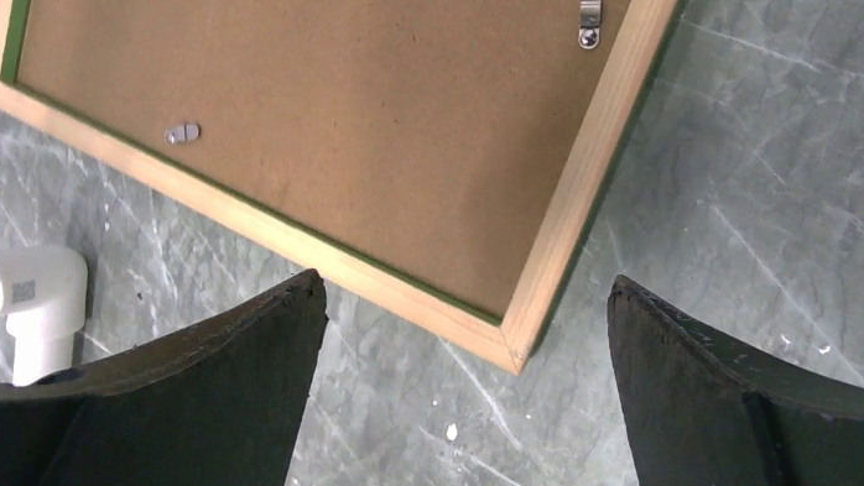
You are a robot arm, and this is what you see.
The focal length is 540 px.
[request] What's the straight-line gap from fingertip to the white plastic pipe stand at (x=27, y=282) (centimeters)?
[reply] 25.8
